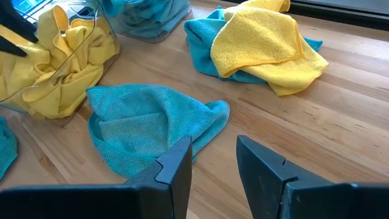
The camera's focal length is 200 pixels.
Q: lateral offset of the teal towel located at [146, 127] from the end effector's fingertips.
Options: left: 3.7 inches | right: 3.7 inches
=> left: 3.7 inches
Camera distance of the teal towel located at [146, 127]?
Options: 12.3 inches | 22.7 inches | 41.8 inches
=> 12.3 inches
